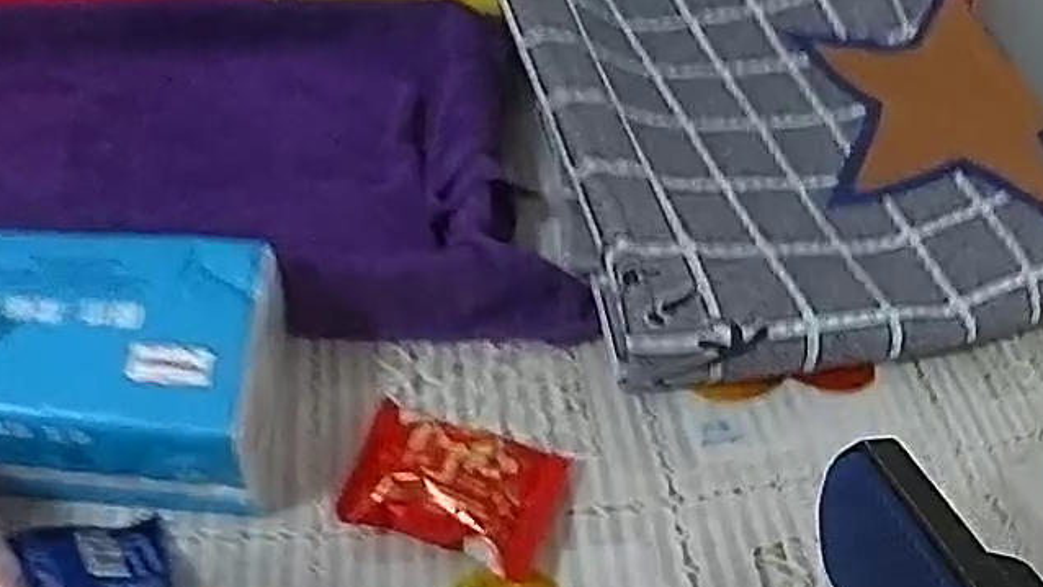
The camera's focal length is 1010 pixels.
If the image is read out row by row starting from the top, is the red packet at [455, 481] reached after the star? Yes.
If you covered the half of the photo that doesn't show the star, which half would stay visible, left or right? Right.
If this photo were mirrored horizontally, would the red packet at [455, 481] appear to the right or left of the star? Right.
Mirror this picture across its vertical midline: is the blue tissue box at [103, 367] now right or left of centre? Right.
